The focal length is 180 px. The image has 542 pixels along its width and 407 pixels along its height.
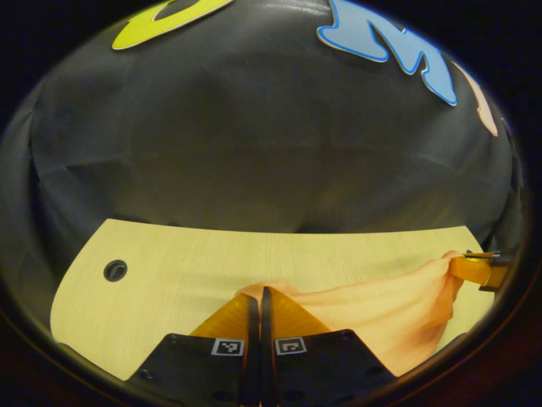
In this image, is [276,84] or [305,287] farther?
[305,287]

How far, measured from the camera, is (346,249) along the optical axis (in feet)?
0.99

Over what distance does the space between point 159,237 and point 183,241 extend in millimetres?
55

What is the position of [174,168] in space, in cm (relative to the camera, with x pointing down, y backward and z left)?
(-6.3, -24.9, 15.2)

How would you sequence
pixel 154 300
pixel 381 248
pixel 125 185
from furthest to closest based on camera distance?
pixel 381 248, pixel 125 185, pixel 154 300

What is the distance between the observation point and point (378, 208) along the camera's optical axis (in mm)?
307

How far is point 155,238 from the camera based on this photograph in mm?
284

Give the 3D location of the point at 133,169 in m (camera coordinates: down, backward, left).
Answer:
(-0.070, -0.242, 0.241)

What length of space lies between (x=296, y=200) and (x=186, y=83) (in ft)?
0.88

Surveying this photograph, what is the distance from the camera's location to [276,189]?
0.28 metres

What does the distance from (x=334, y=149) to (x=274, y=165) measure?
3.71 inches

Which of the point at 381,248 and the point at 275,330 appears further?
the point at 381,248

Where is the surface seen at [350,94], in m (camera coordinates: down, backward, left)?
(-0.173, -0.189, -0.116)

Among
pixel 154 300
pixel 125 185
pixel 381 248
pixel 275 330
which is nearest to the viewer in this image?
pixel 275 330

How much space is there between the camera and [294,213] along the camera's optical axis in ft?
1.01

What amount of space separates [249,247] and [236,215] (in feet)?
0.22

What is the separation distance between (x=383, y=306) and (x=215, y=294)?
0.837 ft

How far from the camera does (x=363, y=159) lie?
0.816ft

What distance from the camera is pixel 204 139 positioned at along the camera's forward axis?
227 mm

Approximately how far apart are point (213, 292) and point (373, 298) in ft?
0.79

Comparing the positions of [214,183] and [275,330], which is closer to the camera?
[275,330]

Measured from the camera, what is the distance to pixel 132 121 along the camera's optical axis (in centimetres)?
19.3

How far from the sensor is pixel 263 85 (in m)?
0.19
